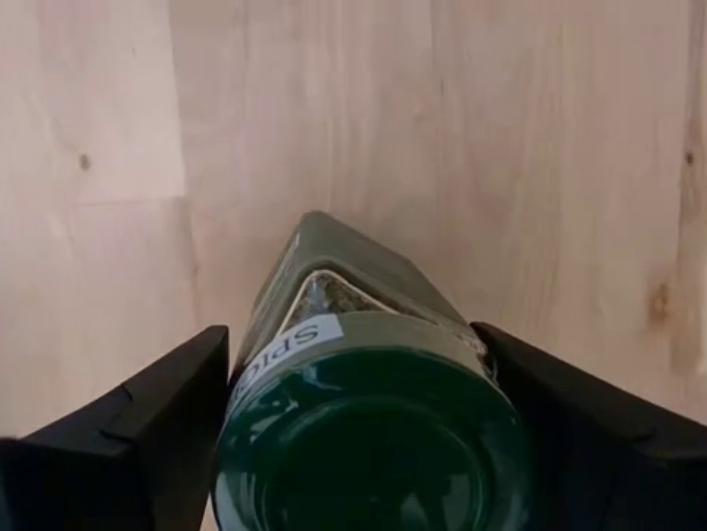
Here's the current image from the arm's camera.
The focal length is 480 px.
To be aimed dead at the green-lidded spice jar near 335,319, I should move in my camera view up.
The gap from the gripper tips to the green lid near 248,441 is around 50 mm.
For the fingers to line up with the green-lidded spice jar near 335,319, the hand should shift 5 mm left.
